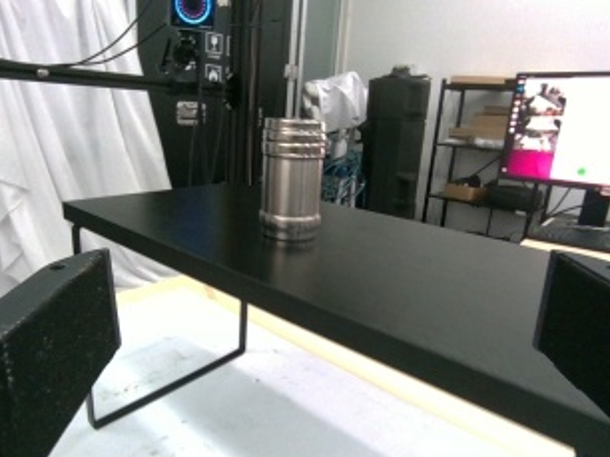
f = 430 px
Query: What's the depth of the cylinder seen at 296,136 in this frame?
(A) 18.0 centimetres
(B) 41.3 centimetres
(C) 27.2 centimetres
Result: C
Query: Planning a pinch grasp: is the cylinder seen at 296,136 narrower than the 9 centimetres finger gap?
(A) Yes
(B) No
Result: A
Query: how long is the cylinder seen at 296,136
(A) 4.2 centimetres
(B) 1.2 centimetres
(C) 7.7 centimetres
(D) 2.3 centimetres
Result: C
